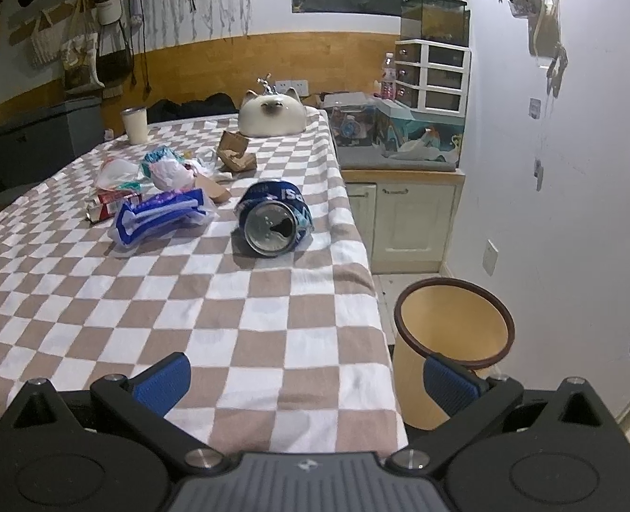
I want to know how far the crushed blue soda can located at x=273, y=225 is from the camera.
About 359 millimeters.
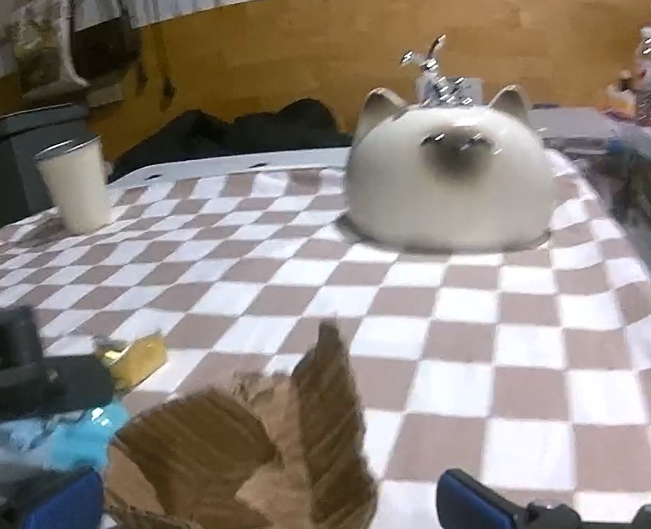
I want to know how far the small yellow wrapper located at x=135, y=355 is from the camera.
About 267 millimeters.
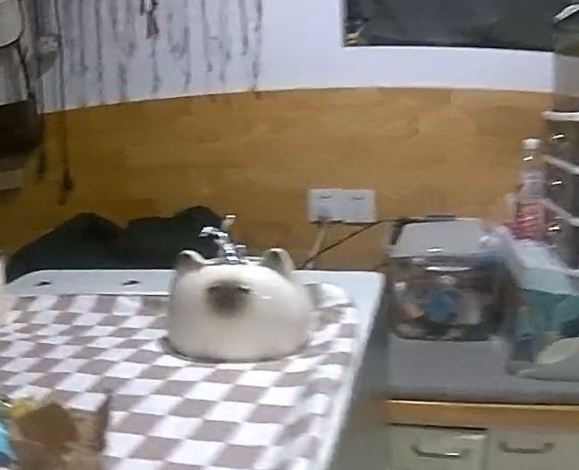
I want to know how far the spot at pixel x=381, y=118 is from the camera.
About 1692 millimeters.
